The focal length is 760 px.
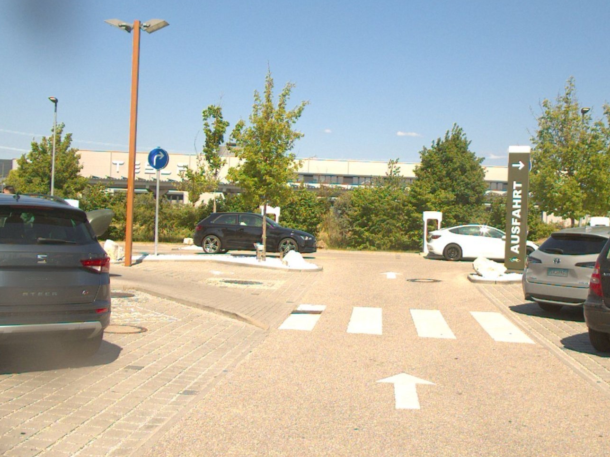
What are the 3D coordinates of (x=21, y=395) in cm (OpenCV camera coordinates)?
(-238, 134, 650)

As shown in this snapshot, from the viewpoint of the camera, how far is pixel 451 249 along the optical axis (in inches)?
1190

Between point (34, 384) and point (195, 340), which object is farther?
point (195, 340)

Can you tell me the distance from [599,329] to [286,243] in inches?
668

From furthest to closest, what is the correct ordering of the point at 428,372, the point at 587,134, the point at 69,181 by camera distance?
the point at 69,181 > the point at 587,134 > the point at 428,372

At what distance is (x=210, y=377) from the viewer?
299 inches

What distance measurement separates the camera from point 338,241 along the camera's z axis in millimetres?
37305

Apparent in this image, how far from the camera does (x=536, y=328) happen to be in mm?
11000

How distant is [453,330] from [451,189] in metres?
27.1

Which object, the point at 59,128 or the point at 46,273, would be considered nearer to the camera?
the point at 46,273

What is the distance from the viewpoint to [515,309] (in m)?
13.0

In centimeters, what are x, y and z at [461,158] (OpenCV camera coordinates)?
(767, -327, 3714)

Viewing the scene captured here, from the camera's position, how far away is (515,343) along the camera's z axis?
955 centimetres

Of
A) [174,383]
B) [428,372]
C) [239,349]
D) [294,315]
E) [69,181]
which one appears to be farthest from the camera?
[69,181]

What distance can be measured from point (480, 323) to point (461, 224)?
19.5m

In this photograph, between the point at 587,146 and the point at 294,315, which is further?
the point at 587,146

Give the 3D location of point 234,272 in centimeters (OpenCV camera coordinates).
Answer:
(-173, 104, 1879)

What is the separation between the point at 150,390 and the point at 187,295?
657cm

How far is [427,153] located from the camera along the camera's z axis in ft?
125

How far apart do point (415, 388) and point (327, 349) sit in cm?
220

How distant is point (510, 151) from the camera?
18.9 metres

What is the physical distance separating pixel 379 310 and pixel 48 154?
31.9 meters

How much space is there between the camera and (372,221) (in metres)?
35.0
